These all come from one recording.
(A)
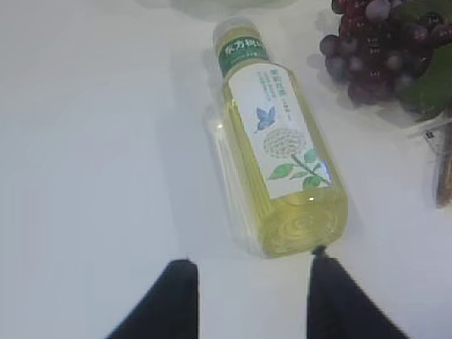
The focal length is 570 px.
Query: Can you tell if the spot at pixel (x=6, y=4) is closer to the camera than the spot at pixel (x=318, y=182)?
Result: no
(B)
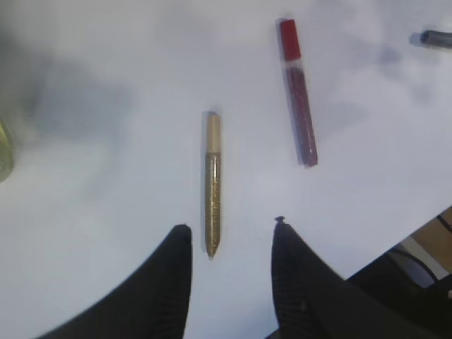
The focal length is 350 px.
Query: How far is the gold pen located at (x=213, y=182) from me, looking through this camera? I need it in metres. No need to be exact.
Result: 0.30
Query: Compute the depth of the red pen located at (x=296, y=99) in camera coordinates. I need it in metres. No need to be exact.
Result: 0.30
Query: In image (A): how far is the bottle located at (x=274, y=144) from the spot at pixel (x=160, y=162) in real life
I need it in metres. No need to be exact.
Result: 0.11
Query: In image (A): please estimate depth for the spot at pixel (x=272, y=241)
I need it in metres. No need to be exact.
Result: 0.37
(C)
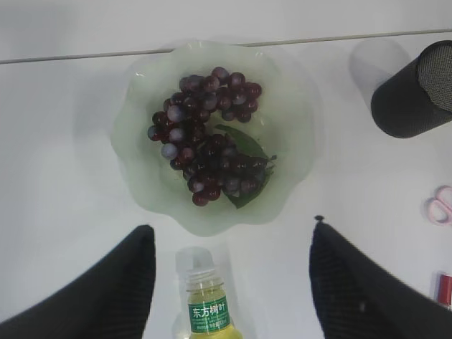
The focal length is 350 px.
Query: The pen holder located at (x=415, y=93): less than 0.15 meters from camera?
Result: no
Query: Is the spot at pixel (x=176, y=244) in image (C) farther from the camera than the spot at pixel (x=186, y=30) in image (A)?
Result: no
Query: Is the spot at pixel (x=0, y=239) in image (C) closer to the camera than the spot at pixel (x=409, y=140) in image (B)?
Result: no
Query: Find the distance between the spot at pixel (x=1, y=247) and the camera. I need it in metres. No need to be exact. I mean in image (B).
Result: 0.29
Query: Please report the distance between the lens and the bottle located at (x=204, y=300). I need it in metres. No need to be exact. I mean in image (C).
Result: 0.36
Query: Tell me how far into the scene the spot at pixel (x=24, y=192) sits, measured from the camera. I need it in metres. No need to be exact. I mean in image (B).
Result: 0.29
